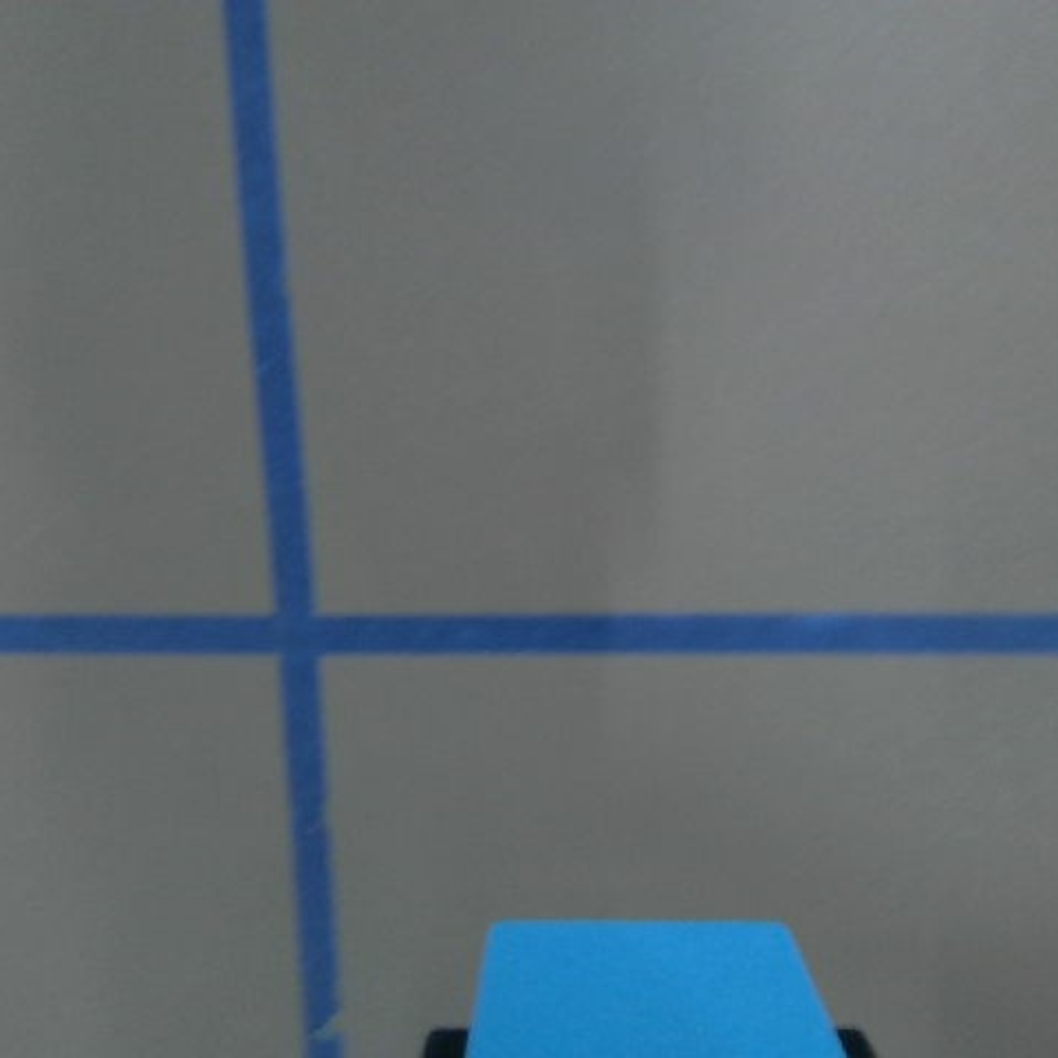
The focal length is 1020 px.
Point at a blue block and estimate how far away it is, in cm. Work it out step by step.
Pixel: (571, 990)
Opposite edges: (479, 989), (814, 989)
Span in pixels = 814 - 479 = 335 px
Real span ≈ 4.8 cm
Depth = focal length × real span / span in pixels = 1020 × 4.8 / 335 = 14.6 cm
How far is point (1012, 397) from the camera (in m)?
0.24
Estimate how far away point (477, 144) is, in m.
0.24
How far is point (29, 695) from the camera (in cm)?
26.1
